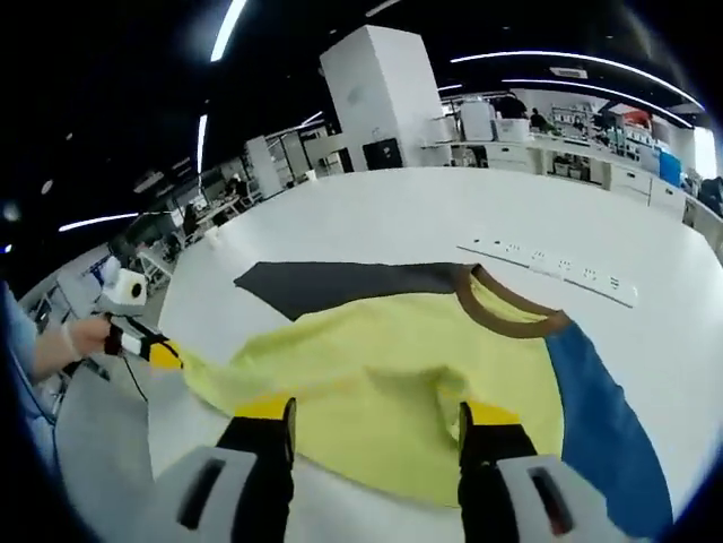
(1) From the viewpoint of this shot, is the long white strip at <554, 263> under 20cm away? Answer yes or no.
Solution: No.
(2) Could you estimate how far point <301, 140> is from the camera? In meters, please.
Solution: 4.825m.
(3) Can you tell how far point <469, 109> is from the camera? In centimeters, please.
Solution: 154.3cm.
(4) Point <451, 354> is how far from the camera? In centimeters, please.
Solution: 20.0cm.
